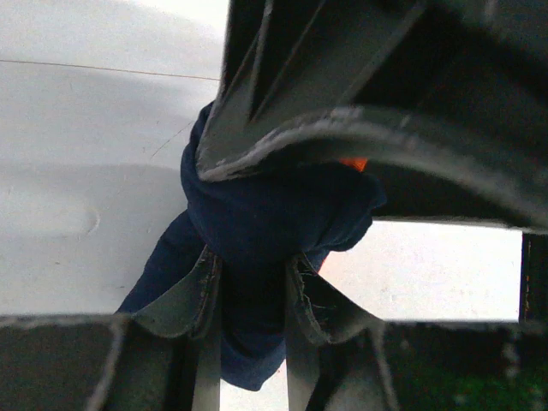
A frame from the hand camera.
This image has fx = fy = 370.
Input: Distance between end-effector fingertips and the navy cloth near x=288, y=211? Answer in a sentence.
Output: That's about 4.4 cm.
